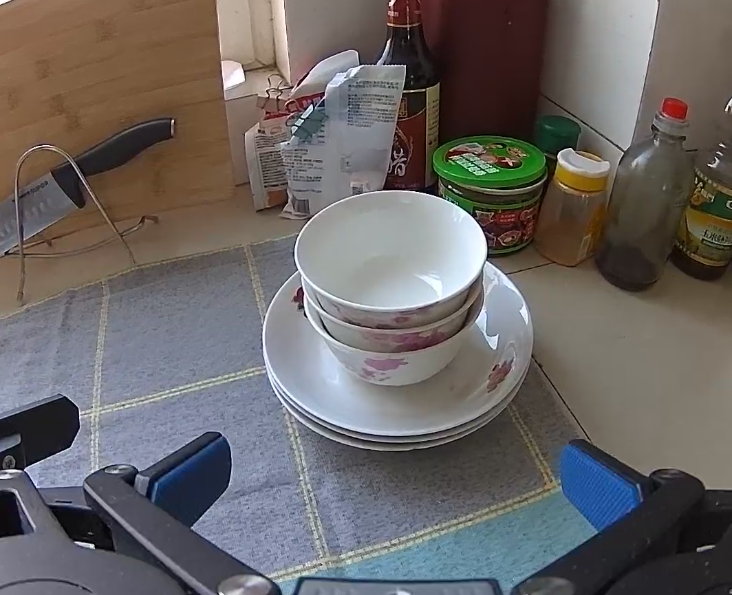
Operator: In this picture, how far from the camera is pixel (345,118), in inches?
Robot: Approximately 17.7 in.
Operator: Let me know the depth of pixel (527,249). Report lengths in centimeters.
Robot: Approximately 46.0 cm.
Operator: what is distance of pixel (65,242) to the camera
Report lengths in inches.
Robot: Approximately 20.1 in.
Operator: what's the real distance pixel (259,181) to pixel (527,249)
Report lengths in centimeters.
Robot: Approximately 27.3 cm.
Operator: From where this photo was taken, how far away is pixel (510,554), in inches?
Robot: Approximately 10.0 in.
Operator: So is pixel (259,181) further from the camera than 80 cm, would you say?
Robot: No.
